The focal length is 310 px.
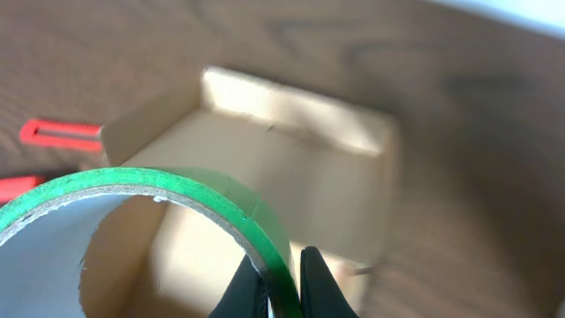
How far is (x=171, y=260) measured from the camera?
0.993ft

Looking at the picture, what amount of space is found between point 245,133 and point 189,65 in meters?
0.122

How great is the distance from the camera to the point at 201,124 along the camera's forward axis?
1.001 ft

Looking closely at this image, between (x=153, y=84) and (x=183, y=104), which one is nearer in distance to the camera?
(x=183, y=104)

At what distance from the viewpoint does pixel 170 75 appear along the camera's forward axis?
1.172 feet

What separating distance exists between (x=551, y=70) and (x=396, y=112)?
16.8 centimetres

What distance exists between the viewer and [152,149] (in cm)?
26.3

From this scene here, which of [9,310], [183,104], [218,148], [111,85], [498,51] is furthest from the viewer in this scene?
[111,85]

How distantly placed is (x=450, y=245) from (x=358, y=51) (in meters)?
0.220

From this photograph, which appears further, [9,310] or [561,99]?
[561,99]

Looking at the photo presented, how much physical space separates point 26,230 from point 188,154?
190mm

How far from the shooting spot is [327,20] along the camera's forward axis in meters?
0.356

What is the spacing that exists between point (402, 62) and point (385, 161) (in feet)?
0.398

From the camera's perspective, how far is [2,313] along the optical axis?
0.284ft

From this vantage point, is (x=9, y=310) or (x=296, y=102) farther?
(x=296, y=102)

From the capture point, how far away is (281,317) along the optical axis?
74 millimetres

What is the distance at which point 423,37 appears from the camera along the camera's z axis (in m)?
0.340

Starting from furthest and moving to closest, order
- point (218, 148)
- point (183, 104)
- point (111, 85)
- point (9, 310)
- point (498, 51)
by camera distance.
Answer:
point (111, 85) → point (498, 51) → point (183, 104) → point (218, 148) → point (9, 310)

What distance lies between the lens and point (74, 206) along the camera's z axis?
0.289ft

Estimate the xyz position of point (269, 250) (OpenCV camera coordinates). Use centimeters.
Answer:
(-0.3, 2.2, 7.6)

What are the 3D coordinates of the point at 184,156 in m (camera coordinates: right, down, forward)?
(-0.082, -0.002, 0.264)

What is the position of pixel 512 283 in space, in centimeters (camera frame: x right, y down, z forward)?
(20.6, 11.2, 27.4)

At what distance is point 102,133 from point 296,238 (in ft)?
0.501
